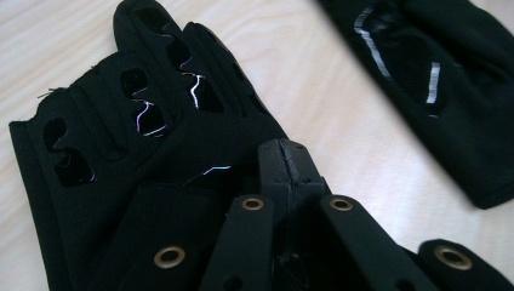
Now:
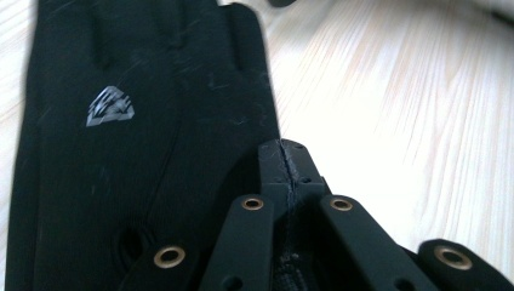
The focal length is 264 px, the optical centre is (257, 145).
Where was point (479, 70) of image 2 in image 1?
out of view
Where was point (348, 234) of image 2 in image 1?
on the gripper
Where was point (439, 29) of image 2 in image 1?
out of view
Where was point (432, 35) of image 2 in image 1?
out of view
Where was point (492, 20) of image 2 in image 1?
out of view
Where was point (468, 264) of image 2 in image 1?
on the gripper
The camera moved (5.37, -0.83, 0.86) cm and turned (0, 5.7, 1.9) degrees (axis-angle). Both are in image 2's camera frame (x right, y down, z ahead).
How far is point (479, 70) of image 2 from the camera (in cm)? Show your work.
In image 1: out of view, so can't triangulate
Depth by eye ≈ 19.1 cm
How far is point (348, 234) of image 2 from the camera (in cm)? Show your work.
In image 1: it moves with the camera, so can't triangulate
Depth by eye ≈ 6.0 cm
